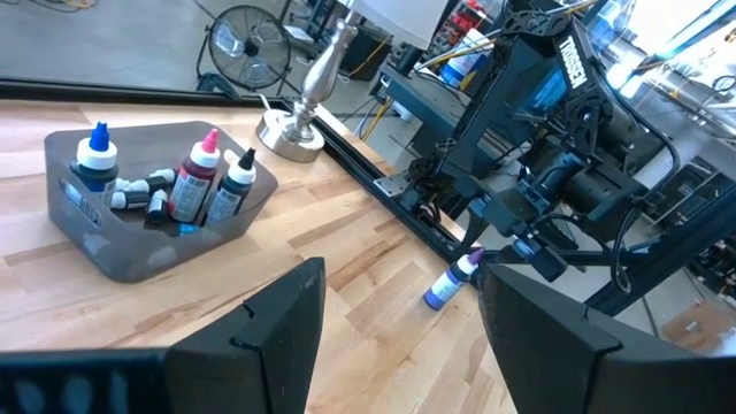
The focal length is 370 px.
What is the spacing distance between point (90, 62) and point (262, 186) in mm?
2333

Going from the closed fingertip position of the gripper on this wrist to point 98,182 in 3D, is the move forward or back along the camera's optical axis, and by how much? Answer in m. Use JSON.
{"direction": "forward", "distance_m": 0.212}

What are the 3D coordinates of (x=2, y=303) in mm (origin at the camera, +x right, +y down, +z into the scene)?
(-282, 70, 283)

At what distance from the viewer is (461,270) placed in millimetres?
533

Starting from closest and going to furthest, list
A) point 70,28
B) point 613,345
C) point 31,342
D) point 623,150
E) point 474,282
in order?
point 613,345 → point 31,342 → point 623,150 → point 474,282 → point 70,28

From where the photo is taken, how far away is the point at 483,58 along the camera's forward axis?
1192 mm

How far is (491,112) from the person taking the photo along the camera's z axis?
0.639 meters

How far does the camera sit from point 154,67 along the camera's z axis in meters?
2.436

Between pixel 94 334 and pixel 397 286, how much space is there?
1.232ft

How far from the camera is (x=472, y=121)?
643mm

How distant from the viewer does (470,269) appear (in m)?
0.533

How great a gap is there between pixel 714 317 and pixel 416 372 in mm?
3863

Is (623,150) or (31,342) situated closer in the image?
(31,342)

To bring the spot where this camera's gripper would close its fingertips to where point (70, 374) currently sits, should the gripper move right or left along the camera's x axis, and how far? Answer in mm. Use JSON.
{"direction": "left", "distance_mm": 39}

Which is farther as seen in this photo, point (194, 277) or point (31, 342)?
point (194, 277)

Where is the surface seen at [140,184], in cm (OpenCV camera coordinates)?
(-26.1, -3.1, 41.8)

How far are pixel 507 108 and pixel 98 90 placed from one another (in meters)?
0.970

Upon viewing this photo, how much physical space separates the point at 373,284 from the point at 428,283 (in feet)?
0.390

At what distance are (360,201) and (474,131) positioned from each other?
237mm

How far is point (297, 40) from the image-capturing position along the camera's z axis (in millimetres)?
4100

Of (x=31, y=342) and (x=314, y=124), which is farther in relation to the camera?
(x=314, y=124)

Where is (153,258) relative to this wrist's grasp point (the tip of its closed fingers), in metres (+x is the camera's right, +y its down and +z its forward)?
(-0.210, 0.024, 0.230)

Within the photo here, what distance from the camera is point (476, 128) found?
0.645 m

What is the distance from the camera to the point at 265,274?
0.447 meters

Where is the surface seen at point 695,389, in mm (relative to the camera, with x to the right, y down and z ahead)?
(39, 21, 44)

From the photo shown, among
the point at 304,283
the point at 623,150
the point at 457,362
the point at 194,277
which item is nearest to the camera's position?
the point at 304,283

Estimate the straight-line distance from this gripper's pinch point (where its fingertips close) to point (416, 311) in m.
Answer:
0.461
